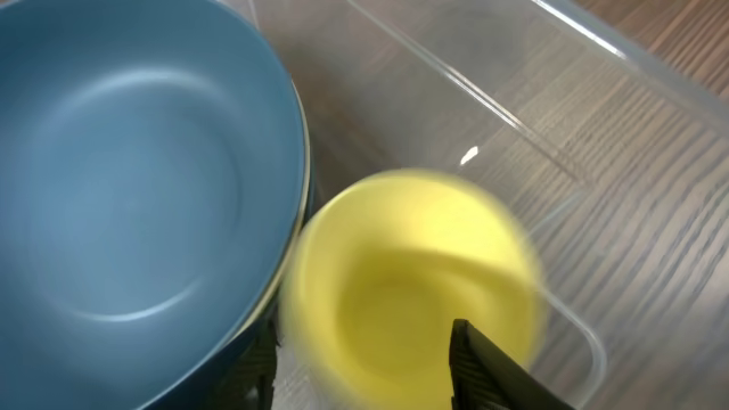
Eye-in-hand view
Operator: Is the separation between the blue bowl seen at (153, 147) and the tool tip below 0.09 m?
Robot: No.
